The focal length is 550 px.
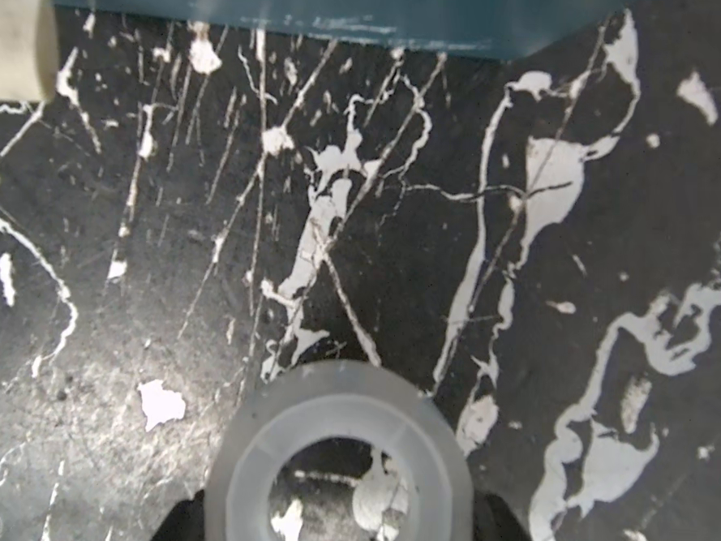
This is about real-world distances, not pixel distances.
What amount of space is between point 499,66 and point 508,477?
0.087 m

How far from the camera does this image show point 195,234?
0.399 ft

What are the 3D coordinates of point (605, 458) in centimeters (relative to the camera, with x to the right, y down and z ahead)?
(5.6, 3.9, 13.2)

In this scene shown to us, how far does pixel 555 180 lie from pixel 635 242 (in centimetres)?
2.2

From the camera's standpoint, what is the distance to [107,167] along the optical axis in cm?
11.9

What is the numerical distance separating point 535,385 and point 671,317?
34mm

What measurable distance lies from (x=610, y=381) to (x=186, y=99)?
0.370 ft

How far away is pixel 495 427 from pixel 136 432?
0.272 ft

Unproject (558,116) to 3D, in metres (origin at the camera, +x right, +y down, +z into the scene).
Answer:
(0.043, -0.032, 0.120)

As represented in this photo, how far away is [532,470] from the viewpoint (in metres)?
0.132

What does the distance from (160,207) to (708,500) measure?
5.54 inches

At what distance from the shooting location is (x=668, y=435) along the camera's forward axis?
13.2 centimetres

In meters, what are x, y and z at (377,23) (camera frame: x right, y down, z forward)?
(0.003, -0.043, 0.097)

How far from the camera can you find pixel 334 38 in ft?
0.379

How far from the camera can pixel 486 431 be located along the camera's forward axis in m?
0.130

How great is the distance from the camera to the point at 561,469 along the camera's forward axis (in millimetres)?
132

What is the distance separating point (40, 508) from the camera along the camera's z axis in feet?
0.428

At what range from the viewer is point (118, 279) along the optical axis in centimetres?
12.3
